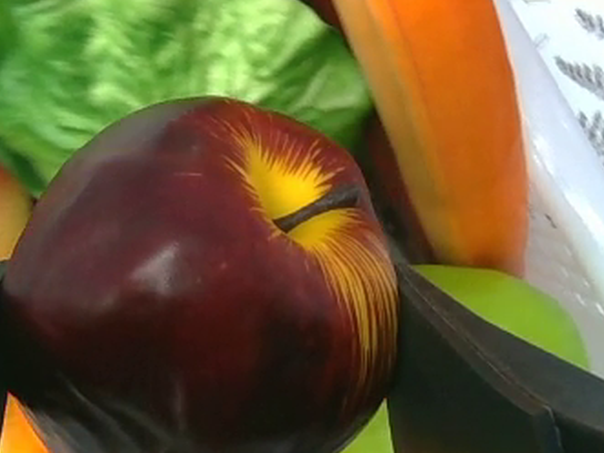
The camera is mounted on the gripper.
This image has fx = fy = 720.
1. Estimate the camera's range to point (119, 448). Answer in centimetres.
11.1 centimetres.
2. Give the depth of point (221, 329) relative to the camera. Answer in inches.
4.1 inches.
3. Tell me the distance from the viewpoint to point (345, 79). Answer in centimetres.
20.4 centimetres.
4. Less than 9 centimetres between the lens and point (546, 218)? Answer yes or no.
No.
